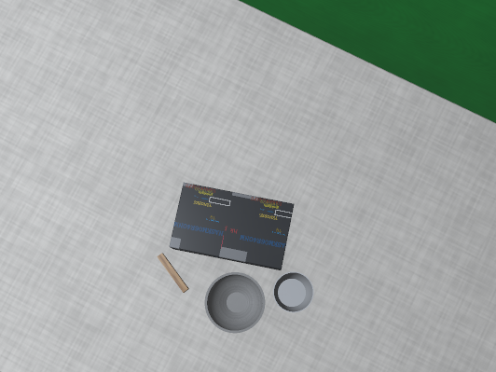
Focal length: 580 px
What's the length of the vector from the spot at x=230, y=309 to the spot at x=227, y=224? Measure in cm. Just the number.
12.5

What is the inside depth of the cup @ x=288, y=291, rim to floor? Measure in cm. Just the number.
6.0

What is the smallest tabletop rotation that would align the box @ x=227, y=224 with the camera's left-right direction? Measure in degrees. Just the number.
12

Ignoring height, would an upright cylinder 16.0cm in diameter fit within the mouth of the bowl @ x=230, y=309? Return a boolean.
False

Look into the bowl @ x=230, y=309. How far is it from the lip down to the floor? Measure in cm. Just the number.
3.7

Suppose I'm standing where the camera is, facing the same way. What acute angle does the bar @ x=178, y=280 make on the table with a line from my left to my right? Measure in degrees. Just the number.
53

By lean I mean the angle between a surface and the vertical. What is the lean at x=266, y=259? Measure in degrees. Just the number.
89

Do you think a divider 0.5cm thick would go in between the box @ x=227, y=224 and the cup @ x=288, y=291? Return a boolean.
True

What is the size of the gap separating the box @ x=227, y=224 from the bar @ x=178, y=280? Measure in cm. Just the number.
1.6

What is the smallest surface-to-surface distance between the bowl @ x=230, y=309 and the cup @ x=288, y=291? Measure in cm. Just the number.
1.3

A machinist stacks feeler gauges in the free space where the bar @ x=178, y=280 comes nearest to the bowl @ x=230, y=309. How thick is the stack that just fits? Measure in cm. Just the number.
3.7

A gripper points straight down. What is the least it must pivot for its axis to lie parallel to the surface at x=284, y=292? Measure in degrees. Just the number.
90

